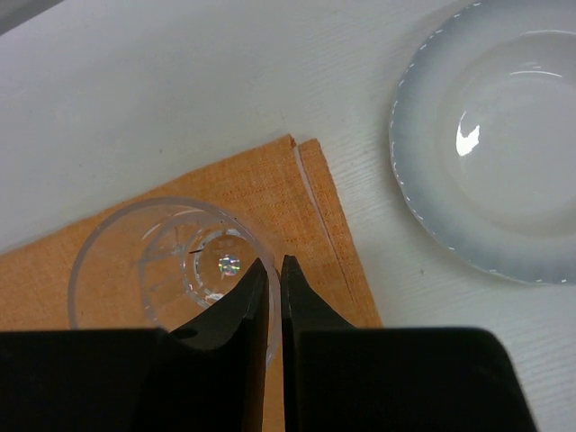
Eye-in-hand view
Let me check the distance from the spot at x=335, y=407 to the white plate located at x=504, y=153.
0.267 meters
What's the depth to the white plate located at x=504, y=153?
0.245 meters
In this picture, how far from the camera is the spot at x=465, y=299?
0.247 meters
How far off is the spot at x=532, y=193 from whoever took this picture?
0.241 meters
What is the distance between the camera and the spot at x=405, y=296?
0.253 meters
